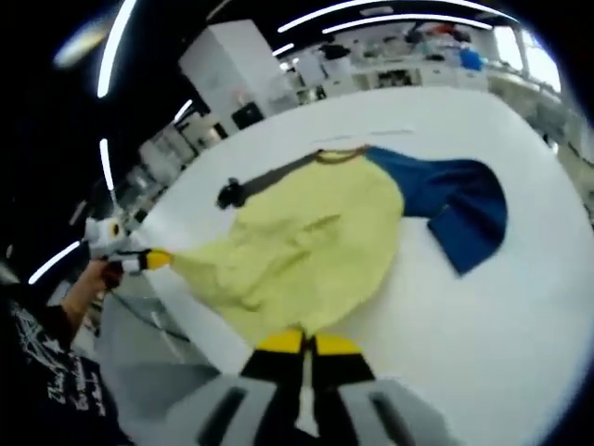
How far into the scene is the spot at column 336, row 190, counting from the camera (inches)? ~12.9 inches
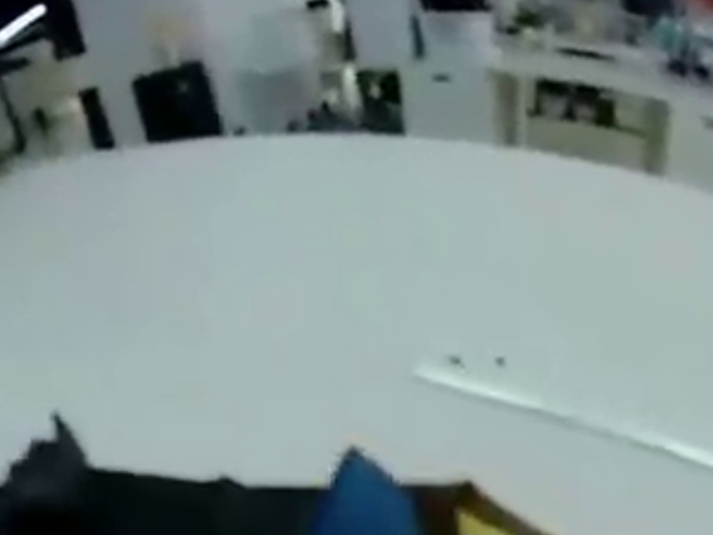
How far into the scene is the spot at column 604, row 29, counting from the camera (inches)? ~174.2 inches
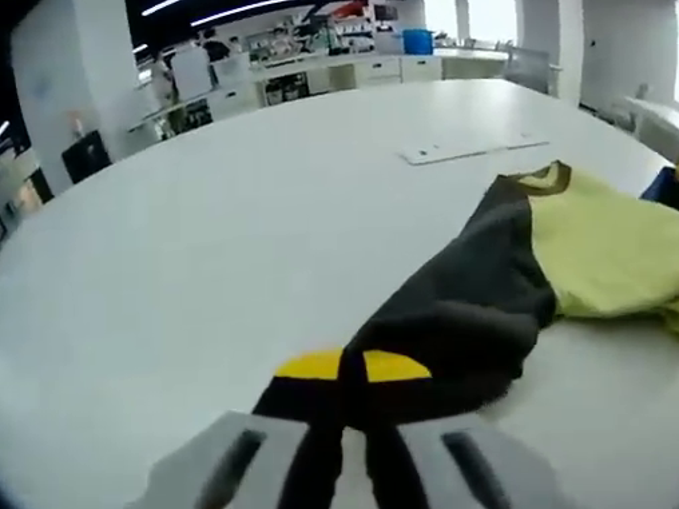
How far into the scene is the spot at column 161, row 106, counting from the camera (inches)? ~67.9 inches
